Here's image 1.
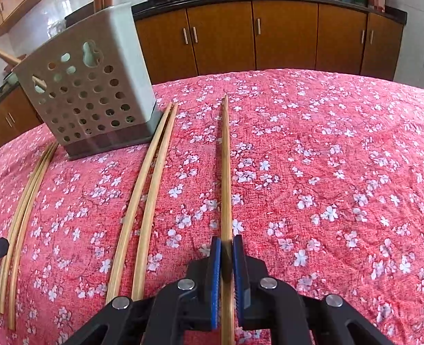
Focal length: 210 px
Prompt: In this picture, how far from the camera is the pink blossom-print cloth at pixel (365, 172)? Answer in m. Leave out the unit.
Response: 0.145

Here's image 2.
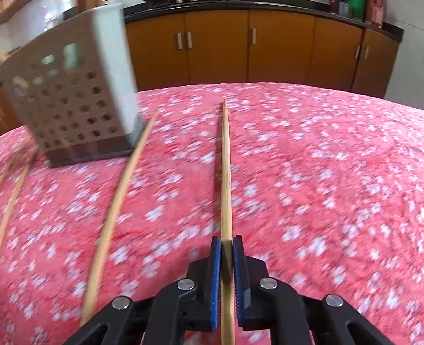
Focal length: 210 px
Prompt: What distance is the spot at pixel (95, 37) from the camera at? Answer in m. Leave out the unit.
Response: 0.113

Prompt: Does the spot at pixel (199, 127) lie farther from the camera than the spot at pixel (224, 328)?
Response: Yep

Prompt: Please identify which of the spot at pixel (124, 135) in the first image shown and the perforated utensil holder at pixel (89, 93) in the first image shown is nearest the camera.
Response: perforated utensil holder at pixel (89, 93) in the first image shown

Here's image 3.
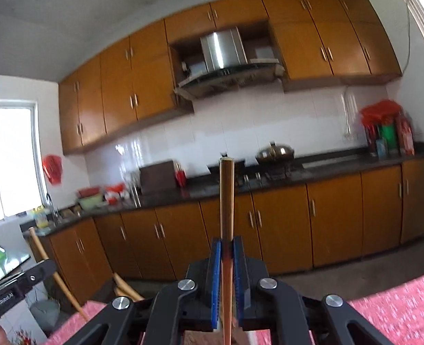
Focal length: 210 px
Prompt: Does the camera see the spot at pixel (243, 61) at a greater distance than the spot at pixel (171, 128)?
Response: Nope

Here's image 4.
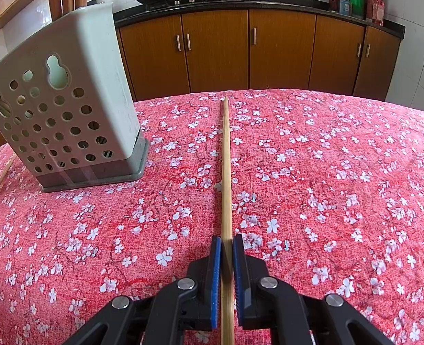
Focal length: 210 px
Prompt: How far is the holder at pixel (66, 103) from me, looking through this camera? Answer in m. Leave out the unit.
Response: 0.117

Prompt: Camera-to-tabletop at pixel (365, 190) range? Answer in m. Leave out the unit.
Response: 0.143

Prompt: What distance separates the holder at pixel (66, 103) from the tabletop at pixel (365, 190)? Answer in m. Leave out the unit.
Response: 0.238

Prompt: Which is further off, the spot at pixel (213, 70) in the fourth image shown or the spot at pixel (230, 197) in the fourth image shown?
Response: spot at pixel (213, 70) in the fourth image shown

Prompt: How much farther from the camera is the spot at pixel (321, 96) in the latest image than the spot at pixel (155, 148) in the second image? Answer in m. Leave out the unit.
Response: 0.064

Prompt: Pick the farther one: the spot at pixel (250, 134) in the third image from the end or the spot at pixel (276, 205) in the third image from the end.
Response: spot at pixel (250, 134) in the third image from the end

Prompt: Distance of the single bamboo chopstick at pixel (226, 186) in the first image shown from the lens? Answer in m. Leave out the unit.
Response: 0.153

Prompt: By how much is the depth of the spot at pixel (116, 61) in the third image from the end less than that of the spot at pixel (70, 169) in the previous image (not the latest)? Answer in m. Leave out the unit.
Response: 2.060

